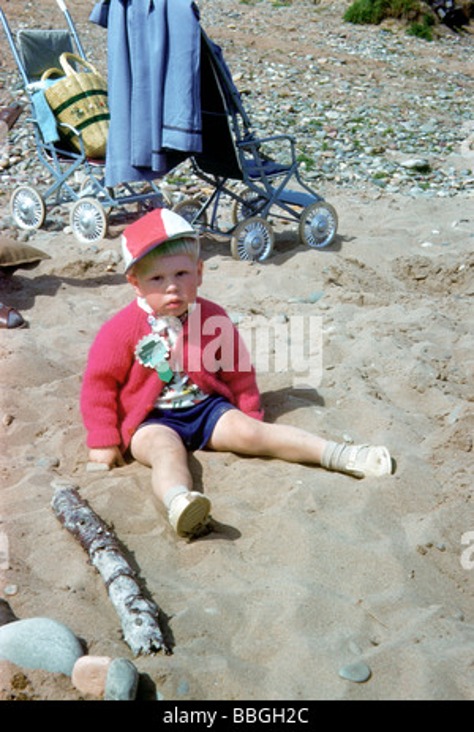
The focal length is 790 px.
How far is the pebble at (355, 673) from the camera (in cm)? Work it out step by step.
Opposite edges: (339, 672), (371, 672)
Real span ≈ 8.7 cm
Span in pixels = 371 - 339 = 32 px
Distance = focal length · real span / span in pixels = 790 · 8.7 / 32 = 214.8 cm
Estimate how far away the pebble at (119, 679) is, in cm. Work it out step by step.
Opposite edges: (121, 657), (121, 700)
Real span ≈ 10.6 cm
Span in pixels = 700 - 657 = 43 px
Distance = focal length · real span / span in pixels = 790 · 10.6 / 43 = 194.7 cm
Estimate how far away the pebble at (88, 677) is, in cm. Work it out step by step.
Opposite edges: (90, 655), (90, 698)
Real span ≈ 11.0 cm
Span in pixels = 698 - 655 = 43 px
Distance = focal length · real span / span in pixels = 790 · 11.0 / 43 = 202.1 cm
